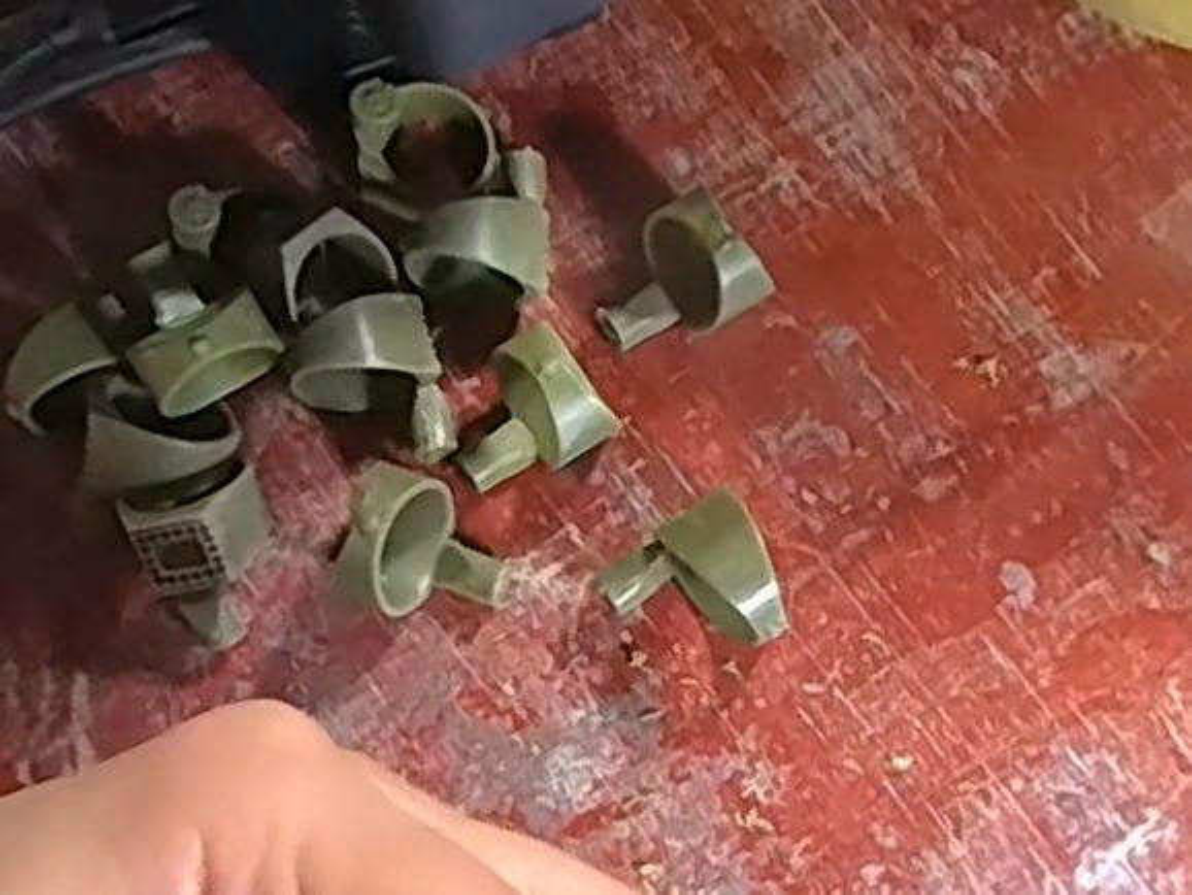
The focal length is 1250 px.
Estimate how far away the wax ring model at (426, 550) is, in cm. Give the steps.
Edges: (333, 568), (508, 568)
Physical size ≈ 3.0 cm
Size in pixels = 508 − 333 = 175 px
Depth = focal length × physical size / size in pixels = 1250 × 3.0 / 175 = 21.4 cm
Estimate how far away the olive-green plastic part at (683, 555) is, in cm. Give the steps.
Edges: (596, 588), (780, 588)
Physical size ≈ 3.2 cm
Size in pixels = 780 − 596 = 184 px
Depth = focal length × physical size / size in pixels = 1250 × 3.2 / 184 = 21.7 cm
